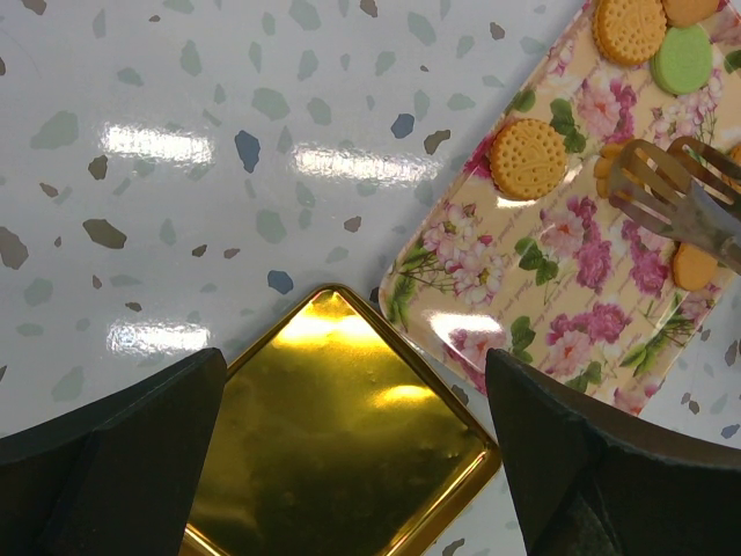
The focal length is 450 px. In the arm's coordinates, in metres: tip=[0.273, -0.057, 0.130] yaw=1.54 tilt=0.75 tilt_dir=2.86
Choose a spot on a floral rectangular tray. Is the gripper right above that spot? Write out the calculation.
Floral rectangular tray: pixel (554, 280)
Spot straight below the gripper: (314, 300)
Gap right in the image ≈ 0.157 m
Gap up in the image ≈ 0.008 m
Image right, in the arm's axes = (cos(yaw), sin(yaw)) = (cos(1.54), sin(1.54)) = (0.031, 1.000)
Image up, in the arm's axes = (-sin(yaw), cos(yaw)) = (-1.000, 0.031)
Move = gap right × image right + gap up × image up = 0.157 × (0.031, 1.000) + 0.008 × (-1.000, 0.031) = (-0.003, 0.157) m
Goal = tip + move = (0.273, -0.057) + (-0.003, 0.157) = (0.270, 0.100) m
Distance to move = √((-0.003)² + 0.157²) = 0.157 m
Lined up (within 0.02 m)? 0.157 ≥ 0.02, so no
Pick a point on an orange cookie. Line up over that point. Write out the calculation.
Orange cookie: pixel (528, 151)
Spot straight below the gripper: (314, 300)
Gap right in the image ≈ 0.125 m
Gap up in the image ≈ 0.088 m
Image right, in the arm's axes = (cos(yaw), sin(yaw)) = (cos(1.54), sin(1.54)) = (0.031, 1.000)
Image up, in the arm's axes = (-sin(yaw), cos(yaw)) = (-1.000, 0.031)
Move = gap right × image right + gap up × image up = 0.125 × (0.031, 1.000) + 0.088 × (-1.000, 0.031) = (-0.084, 0.128) m
Goal = tip + move = (0.273, -0.057) + (-0.084, 0.128) = (0.189, 0.071) m
Distance to move = √((-0.084)² + 0.128²) = 0.153 m
Lined up before the move (within 0.02 m)? 0.153 ≥ 0.02, so no
